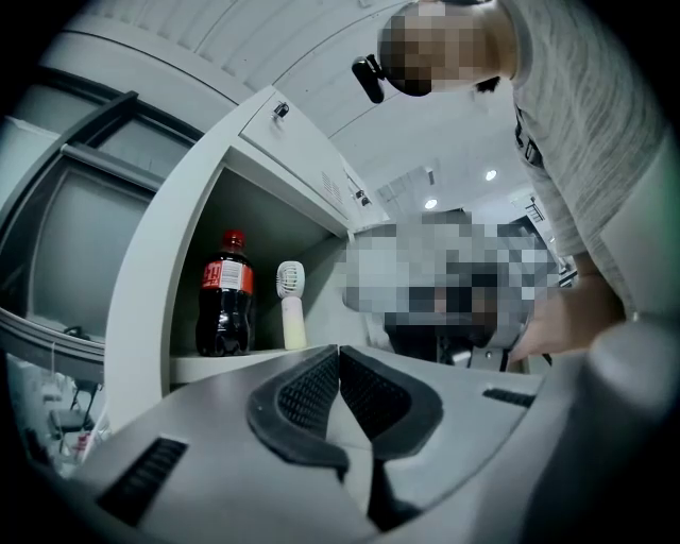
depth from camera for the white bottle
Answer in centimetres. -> can't see any white bottle
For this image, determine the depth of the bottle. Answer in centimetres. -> 14.6 cm
